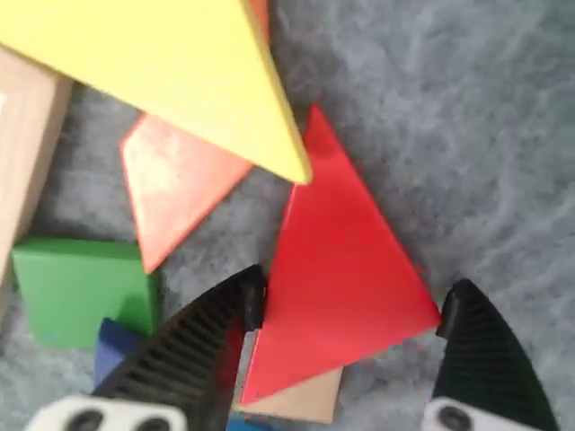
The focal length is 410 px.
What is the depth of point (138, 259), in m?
0.111
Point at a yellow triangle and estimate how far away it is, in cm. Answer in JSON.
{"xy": [171, 73], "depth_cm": 7.7}
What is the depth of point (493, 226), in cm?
10.8
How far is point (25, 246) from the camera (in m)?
0.110
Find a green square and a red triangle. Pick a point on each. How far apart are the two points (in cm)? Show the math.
Green square: pixel (75, 287), depth ≈ 11.4 cm
Red triangle: pixel (346, 261), depth ≈ 10.7 cm
Offset across the image ≈ 7.5 cm
Depth offset = 11.4 - 10.7 = 0.7 cm
Total distance = √(offset across the image² + depth offset²) = √(7.5² + 0.7²) = 7.5 cm
